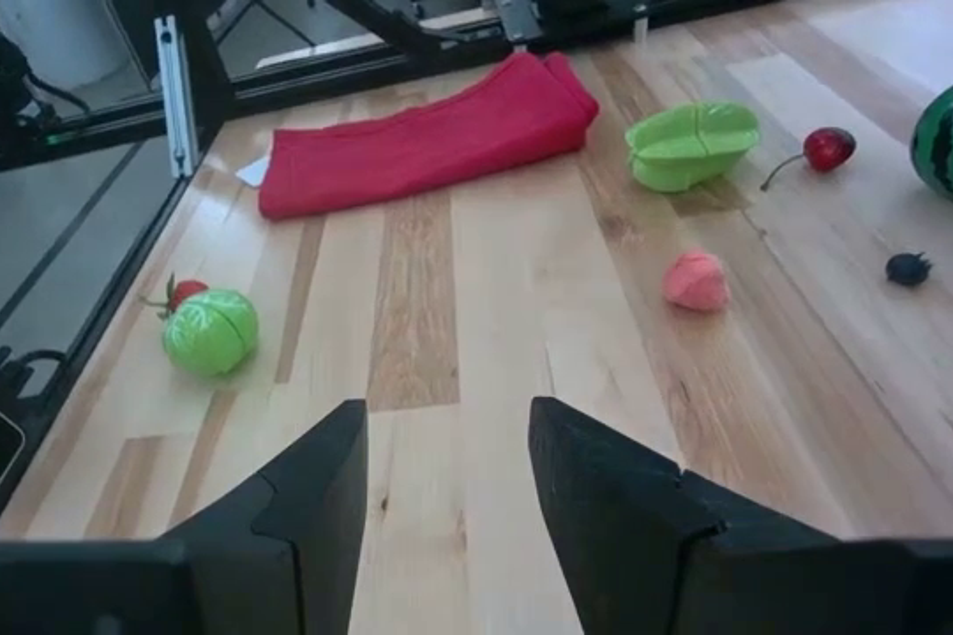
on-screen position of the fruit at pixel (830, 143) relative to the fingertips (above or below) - Above.
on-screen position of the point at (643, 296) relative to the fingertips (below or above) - Above.
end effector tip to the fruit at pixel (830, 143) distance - 13 inches.
